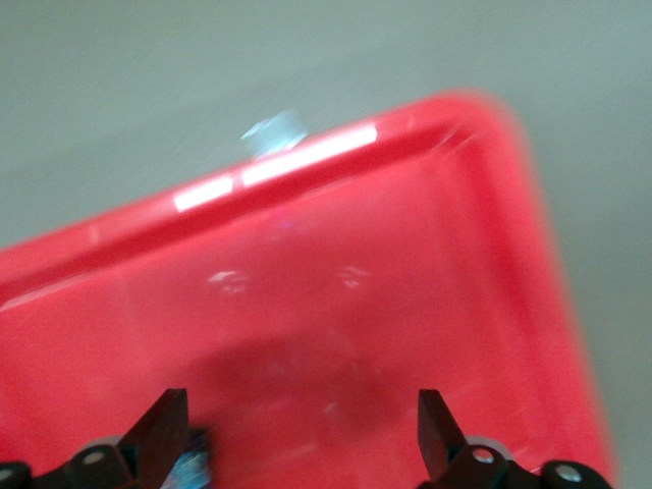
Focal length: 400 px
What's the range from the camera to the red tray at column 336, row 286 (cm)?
22.3
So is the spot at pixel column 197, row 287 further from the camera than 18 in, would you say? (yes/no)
No
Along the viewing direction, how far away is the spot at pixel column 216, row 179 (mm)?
191
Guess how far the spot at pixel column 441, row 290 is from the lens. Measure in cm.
22.9
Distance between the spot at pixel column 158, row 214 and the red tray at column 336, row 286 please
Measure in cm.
10.0
